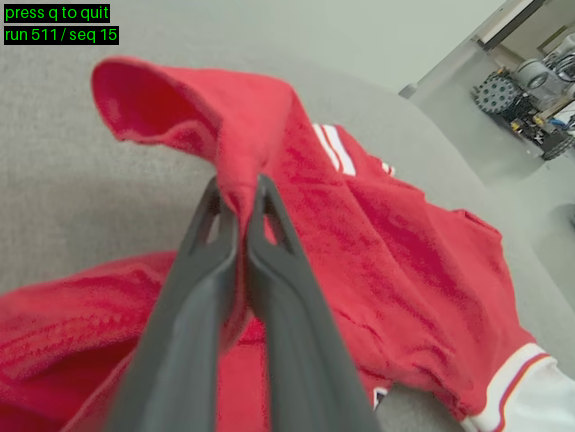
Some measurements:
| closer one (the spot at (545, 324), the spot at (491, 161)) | The spot at (545, 324). |
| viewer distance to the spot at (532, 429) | 28.2 cm. |
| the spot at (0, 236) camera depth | 15.9 cm. |
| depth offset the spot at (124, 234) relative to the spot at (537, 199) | -219.2 cm. |
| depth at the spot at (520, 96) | 267.1 cm. |
